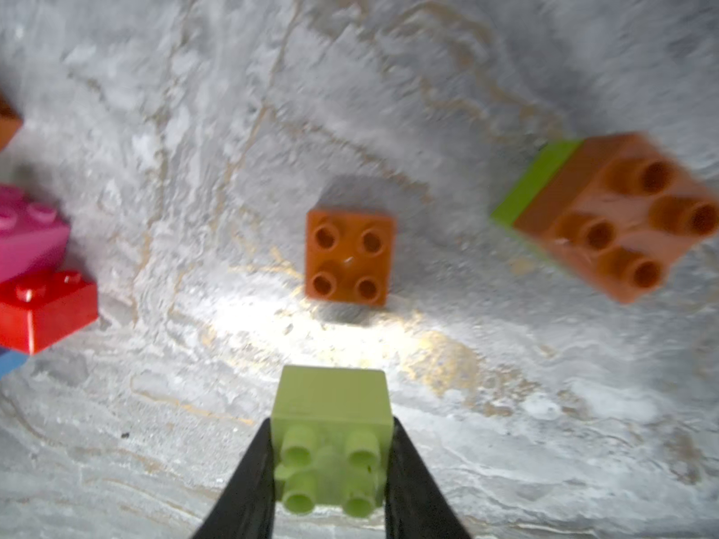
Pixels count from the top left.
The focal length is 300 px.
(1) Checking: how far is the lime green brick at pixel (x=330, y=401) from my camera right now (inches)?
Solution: The depth is 3.4 inches.
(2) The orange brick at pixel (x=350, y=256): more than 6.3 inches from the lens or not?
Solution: no
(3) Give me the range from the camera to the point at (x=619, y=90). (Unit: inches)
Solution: It's 4.4 inches away.
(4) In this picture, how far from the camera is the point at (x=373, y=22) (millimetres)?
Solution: Estimated at 105 millimetres.
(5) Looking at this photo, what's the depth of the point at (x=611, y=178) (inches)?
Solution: Estimated at 3.3 inches.
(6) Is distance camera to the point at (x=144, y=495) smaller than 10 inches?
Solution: yes
